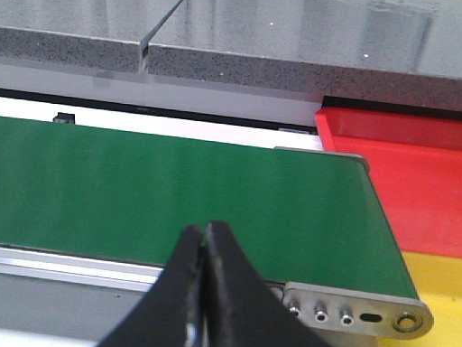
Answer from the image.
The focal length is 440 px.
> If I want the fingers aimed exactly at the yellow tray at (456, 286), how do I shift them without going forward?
The offset is 0.186 m right and 0.148 m down.
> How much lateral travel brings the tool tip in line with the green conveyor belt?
Approximately 0.122 m left.
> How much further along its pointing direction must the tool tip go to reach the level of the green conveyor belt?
0.182 m ahead.
